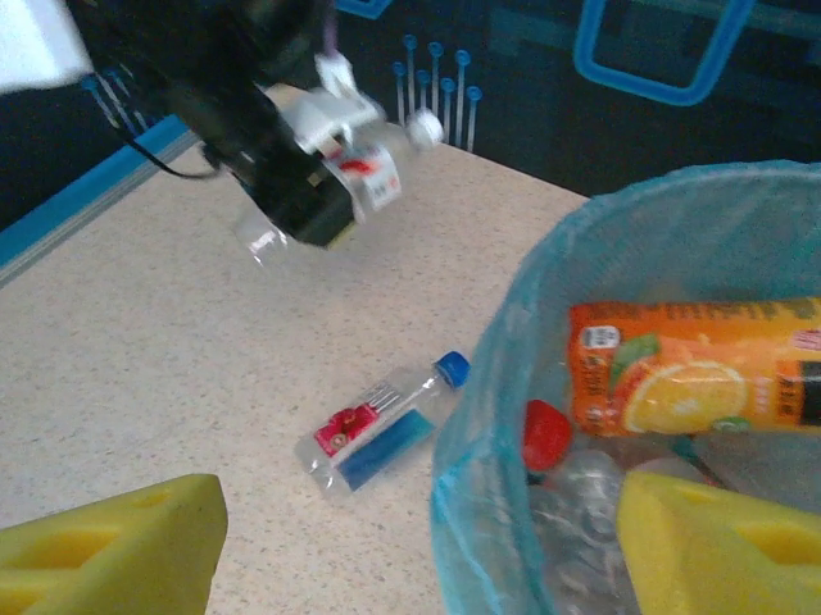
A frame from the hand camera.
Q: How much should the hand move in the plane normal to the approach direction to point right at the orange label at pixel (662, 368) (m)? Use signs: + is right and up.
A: [0.105, -0.044]
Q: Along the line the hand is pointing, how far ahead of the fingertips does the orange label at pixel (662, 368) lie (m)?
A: 0.113
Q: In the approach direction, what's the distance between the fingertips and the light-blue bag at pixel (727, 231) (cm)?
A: 16.7
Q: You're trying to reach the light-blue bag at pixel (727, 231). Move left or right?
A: right
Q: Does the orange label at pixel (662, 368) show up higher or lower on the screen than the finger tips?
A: higher
